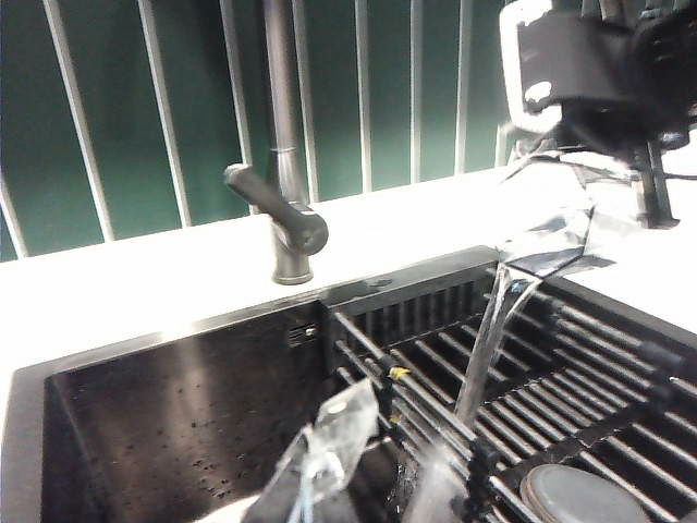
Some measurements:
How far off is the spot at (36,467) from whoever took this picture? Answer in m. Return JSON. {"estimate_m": 0.301}
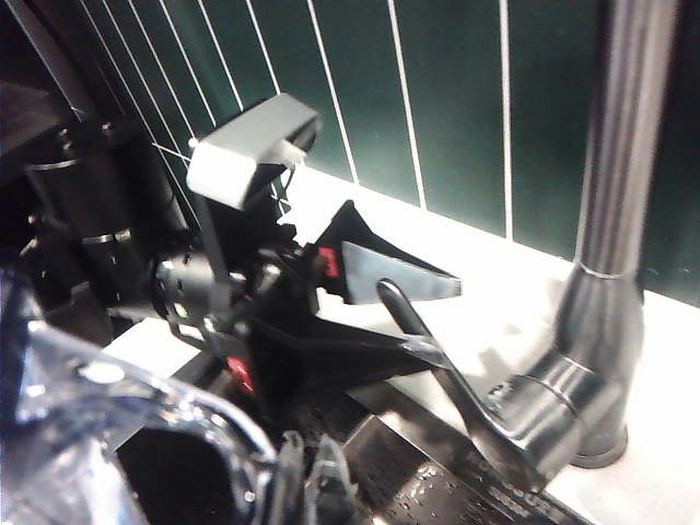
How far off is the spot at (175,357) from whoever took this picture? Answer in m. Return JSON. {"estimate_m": 0.429}
